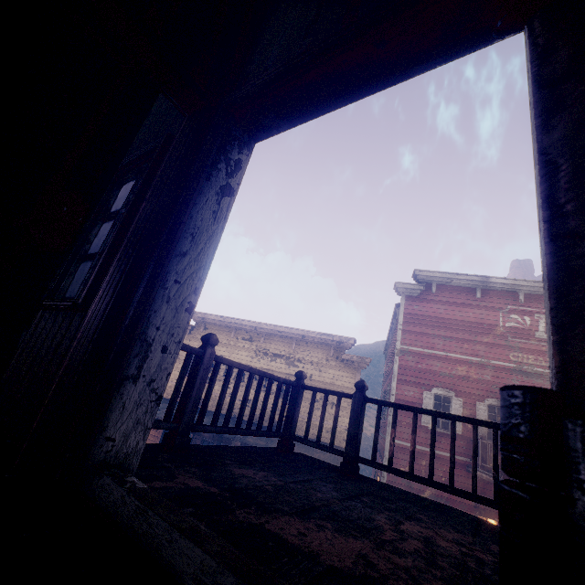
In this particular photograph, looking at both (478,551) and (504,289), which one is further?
(504,289)

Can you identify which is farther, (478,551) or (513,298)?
(513,298)

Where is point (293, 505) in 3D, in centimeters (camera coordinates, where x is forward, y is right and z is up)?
(199, 1, -145)

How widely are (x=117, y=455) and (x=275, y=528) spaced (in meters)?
0.91

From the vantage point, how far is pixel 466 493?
2.92 meters

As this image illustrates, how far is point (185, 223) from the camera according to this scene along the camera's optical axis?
163 centimetres

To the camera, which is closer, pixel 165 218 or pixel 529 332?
pixel 165 218

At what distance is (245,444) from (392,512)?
10177 millimetres

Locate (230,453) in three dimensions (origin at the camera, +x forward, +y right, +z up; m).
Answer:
(3.09, -0.65, -1.70)

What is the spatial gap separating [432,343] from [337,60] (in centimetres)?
1376

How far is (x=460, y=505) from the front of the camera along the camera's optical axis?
429 inches

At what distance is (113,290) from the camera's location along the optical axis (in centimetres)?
149

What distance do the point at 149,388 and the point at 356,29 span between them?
2.01 metres

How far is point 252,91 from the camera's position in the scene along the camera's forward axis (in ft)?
5.85

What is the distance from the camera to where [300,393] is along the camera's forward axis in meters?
4.39

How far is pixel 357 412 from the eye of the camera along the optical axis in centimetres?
378

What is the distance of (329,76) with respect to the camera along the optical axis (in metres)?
1.59

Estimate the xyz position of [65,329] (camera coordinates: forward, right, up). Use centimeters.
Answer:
(193, -150, -24)

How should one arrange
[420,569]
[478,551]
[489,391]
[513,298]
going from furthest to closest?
[513,298]
[489,391]
[478,551]
[420,569]

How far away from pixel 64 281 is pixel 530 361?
15596mm

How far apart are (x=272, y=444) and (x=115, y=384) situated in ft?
37.6

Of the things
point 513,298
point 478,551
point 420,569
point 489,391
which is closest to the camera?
point 420,569

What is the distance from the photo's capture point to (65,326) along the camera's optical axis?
195cm
